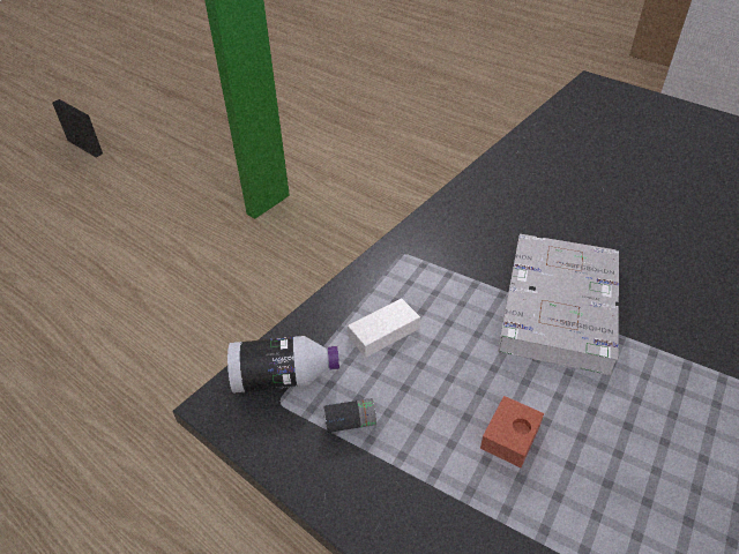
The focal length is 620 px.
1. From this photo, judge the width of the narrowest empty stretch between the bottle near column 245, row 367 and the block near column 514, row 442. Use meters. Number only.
0.200
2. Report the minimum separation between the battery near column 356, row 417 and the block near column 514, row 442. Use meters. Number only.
0.128
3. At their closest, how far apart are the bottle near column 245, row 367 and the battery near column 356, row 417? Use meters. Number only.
0.039
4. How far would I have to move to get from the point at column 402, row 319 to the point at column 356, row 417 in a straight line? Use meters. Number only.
0.172
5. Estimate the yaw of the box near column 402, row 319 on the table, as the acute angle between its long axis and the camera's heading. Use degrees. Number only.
57
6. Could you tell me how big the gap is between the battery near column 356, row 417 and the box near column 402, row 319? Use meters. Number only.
0.082
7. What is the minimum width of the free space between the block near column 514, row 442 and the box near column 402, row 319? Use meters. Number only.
0.165
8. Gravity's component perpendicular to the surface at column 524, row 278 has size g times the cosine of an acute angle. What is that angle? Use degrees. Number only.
0
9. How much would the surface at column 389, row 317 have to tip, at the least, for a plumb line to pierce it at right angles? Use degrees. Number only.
0
